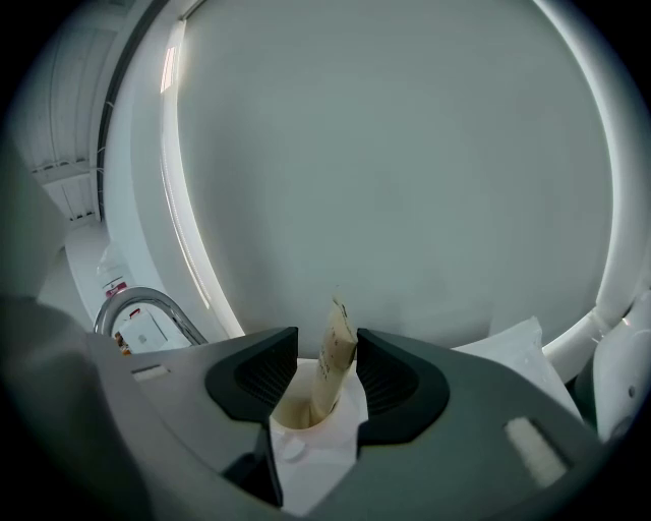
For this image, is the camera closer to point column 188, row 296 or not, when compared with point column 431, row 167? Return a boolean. False
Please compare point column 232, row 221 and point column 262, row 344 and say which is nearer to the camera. point column 262, row 344
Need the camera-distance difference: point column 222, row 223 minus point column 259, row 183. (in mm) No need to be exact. 66
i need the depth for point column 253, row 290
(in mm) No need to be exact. 405
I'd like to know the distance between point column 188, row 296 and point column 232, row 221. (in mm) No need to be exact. 280
